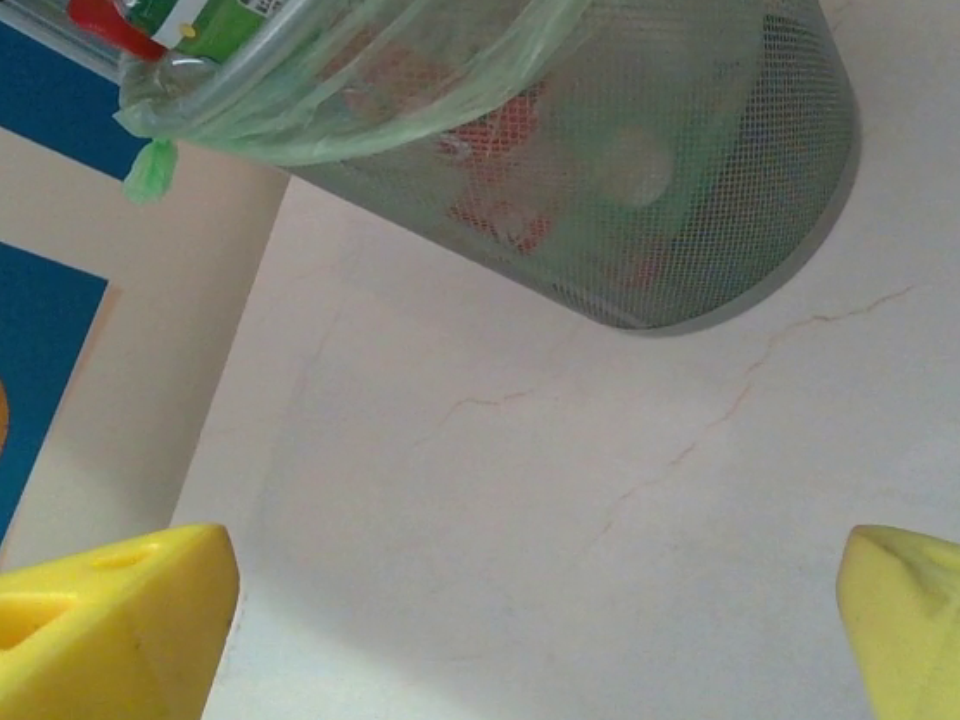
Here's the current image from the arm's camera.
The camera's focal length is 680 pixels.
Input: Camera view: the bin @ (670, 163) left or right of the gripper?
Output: right
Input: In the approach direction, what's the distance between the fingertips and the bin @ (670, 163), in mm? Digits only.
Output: 183
